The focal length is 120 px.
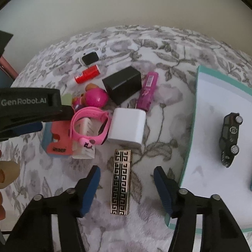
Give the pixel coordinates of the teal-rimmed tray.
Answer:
[197,108]

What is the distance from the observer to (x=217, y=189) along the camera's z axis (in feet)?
0.34

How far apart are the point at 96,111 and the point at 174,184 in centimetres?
13.3

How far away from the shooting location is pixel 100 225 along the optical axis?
117mm

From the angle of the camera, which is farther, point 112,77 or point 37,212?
point 112,77

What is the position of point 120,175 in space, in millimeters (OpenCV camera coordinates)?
(-7, 57, 129)

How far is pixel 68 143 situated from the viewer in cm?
12.5

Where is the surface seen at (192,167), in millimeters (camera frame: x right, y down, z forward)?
(84, 50, 126)

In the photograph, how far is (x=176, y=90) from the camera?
0.18m

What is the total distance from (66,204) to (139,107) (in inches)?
5.76

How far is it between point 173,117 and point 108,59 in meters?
0.20

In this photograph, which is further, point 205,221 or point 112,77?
point 112,77

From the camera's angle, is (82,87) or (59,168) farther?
(82,87)

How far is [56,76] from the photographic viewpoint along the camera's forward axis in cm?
27.8

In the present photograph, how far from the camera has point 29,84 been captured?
1.098 feet

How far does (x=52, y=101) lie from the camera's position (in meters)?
0.08

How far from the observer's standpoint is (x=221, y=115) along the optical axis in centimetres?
14.2

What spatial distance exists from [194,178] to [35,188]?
0.27m
